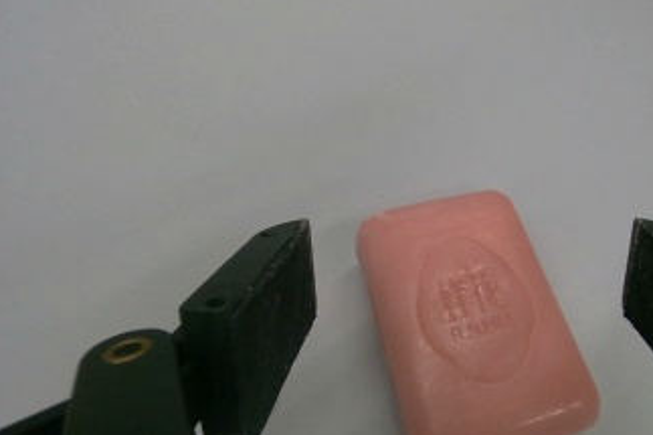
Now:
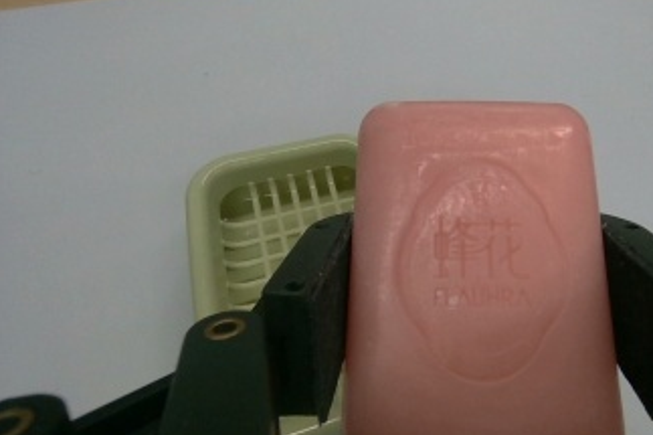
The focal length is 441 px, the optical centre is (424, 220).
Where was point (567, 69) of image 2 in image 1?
[225, 51]
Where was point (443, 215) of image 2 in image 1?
moved
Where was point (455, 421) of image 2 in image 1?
moved
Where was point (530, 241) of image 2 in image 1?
moved
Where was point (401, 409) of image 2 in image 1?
moved
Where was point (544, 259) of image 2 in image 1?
moved
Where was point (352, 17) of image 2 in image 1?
out of view
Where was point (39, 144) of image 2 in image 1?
out of view
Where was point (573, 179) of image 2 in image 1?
moved
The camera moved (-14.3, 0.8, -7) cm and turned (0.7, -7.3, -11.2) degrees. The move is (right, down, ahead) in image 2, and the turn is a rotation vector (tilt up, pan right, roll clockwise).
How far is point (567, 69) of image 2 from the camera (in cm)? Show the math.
Match in image 1: (225, 51)
Lens distortion: small
Corrected for the turn = (225, 51) rotated by (-0.7, 7.3, 11.2) degrees = (323, 36)
Disparity in x = 323 − 567 = -244 px
Pixels from centre = 323 − 424 = -101 px
Depth = (focal length × move right − pixels from centre × move ahead) / disparity = (441 × (-14.3) − (-101) × (-7)) / (-244) = (-6306.3 − 707) / (-244) = -7013.3 / (-244) = 28.7 cm
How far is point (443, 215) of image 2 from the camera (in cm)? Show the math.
Match in image 1: it moved, so can't triangulate
Depth ≈ 7.7 cm
